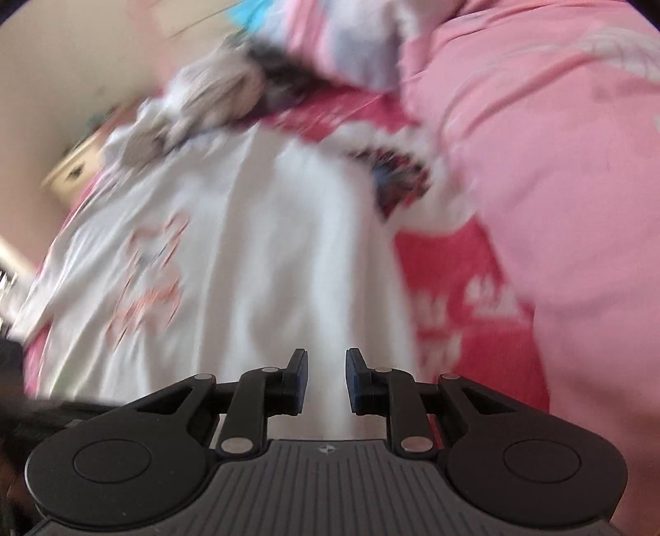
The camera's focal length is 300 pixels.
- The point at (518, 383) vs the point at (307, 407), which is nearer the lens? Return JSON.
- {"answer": "point at (518, 383)"}
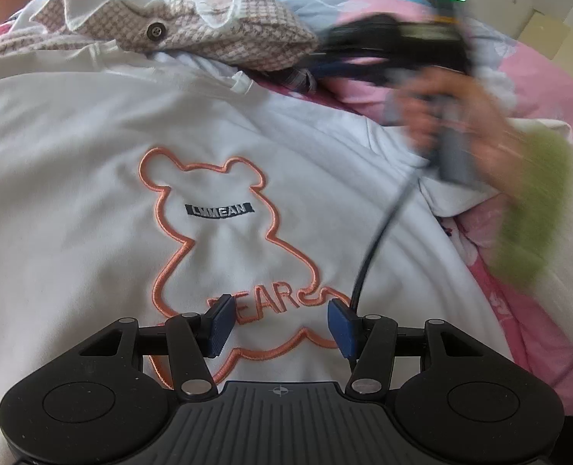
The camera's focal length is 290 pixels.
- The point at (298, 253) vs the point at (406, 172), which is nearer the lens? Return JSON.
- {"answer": "point at (298, 253)"}
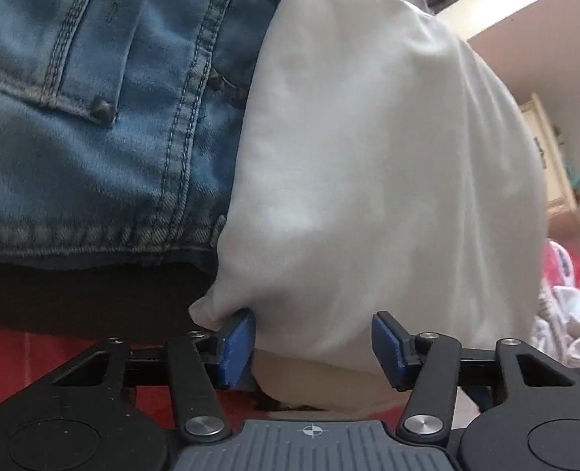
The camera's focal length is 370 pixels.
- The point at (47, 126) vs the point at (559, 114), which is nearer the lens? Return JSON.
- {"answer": "point at (47, 126)"}
